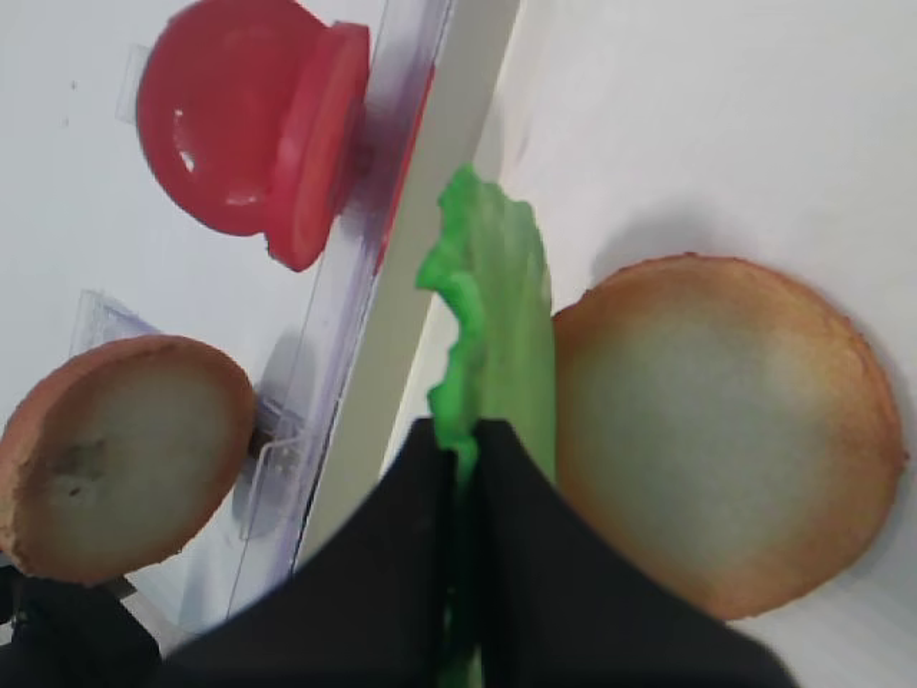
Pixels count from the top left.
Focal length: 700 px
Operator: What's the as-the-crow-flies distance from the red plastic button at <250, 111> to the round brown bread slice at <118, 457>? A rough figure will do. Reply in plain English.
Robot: About 13 centimeters.
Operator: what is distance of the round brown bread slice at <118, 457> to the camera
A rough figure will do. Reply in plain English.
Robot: It's 25 centimeters away.
